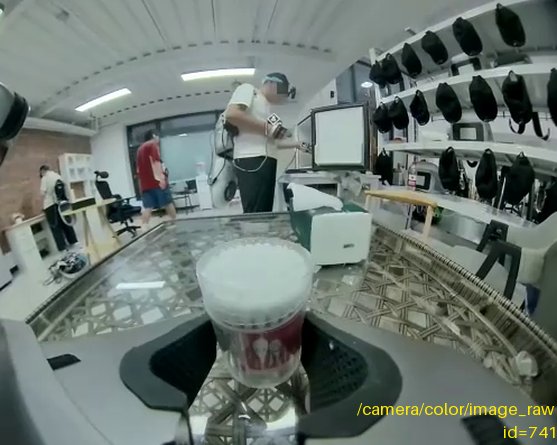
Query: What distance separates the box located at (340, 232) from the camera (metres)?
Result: Approximately 0.218 meters.
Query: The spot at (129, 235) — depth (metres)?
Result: Approximately 2.118 meters.
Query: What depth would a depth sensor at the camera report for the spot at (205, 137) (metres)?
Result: Approximately 3.813 meters.
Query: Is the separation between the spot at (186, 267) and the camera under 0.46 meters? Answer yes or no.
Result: Yes.
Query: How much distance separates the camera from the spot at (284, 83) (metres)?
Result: Approximately 1.109 meters.
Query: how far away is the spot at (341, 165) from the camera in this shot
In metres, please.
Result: Approximately 1.088 meters.
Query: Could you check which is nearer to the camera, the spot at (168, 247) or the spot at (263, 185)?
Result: The spot at (168, 247).
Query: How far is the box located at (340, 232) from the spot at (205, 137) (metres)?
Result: Approximately 4.612 meters.
